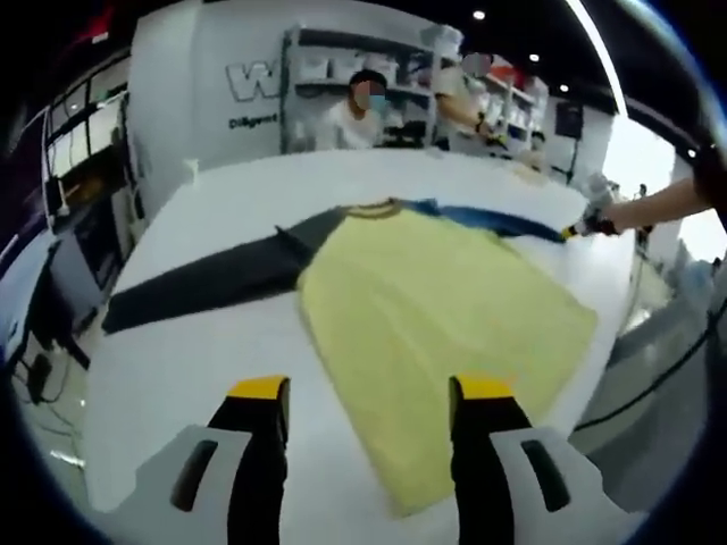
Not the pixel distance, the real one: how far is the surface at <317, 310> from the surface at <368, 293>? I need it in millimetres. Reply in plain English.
The Euclidean distance from the surface at <317, 310> to the surface at <368, 293> measures 64 mm.
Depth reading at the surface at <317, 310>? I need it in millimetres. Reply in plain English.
In this image, the depth of the surface at <317, 310> is roughly 240 mm.
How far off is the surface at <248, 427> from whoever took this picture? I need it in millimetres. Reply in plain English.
The range from the camera to the surface at <248, 427> is 57 mm.
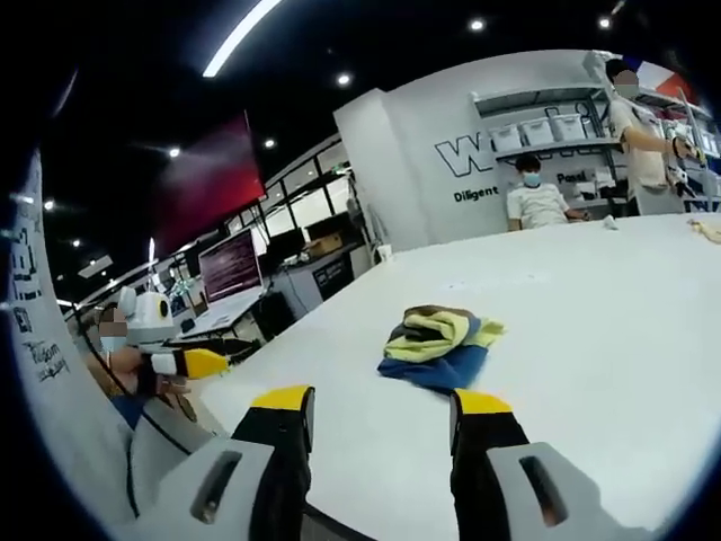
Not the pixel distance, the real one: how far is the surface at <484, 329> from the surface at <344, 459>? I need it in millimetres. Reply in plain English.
The Euclidean distance from the surface at <484, 329> to the surface at <344, 459> measures 327 mm.
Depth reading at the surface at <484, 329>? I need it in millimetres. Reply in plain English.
In this image, the depth of the surface at <484, 329> is roughly 405 mm.
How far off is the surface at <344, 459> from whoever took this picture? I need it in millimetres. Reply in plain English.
The range from the camera to the surface at <344, 459> is 234 mm.
